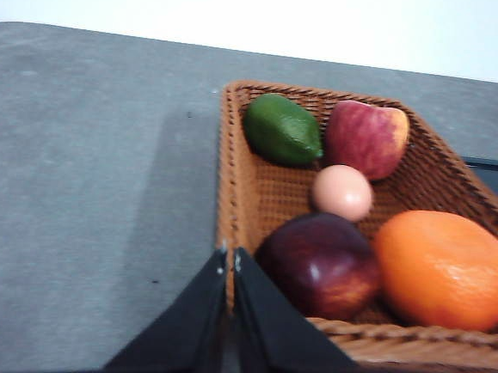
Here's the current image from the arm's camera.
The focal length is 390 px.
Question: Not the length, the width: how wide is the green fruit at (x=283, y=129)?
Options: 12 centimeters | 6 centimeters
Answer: 6 centimeters

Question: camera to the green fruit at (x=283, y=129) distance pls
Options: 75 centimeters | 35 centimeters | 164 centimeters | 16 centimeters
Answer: 35 centimeters

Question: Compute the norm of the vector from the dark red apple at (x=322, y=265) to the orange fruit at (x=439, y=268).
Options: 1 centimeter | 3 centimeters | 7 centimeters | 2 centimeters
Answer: 7 centimeters

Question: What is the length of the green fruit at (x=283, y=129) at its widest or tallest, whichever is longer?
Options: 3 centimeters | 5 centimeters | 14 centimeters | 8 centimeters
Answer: 8 centimeters

